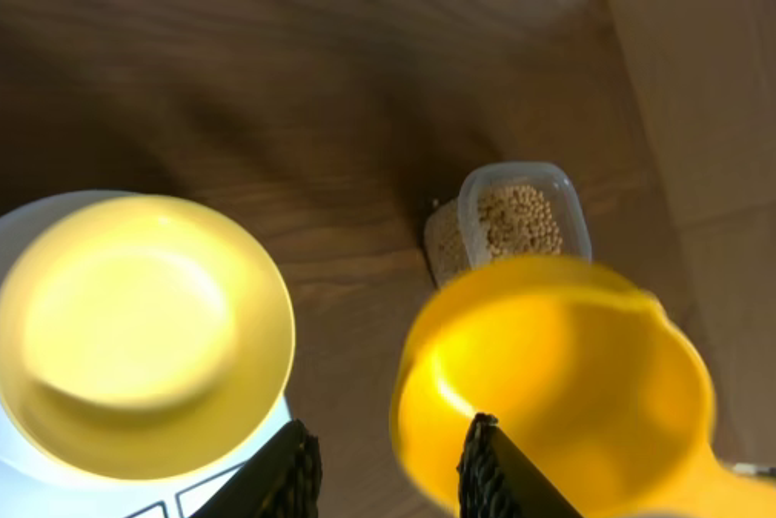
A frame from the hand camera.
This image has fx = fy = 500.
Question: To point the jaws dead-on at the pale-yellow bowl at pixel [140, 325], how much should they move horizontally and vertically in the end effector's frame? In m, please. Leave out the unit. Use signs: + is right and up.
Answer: -0.123, -0.054

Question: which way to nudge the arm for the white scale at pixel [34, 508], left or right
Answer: left

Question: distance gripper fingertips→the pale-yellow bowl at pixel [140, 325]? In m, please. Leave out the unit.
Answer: 0.190

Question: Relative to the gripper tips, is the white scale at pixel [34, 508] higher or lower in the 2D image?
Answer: lower

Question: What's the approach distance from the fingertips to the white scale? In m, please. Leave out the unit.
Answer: 0.078

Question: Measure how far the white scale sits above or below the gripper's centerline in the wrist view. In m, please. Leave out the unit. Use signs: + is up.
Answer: -0.114

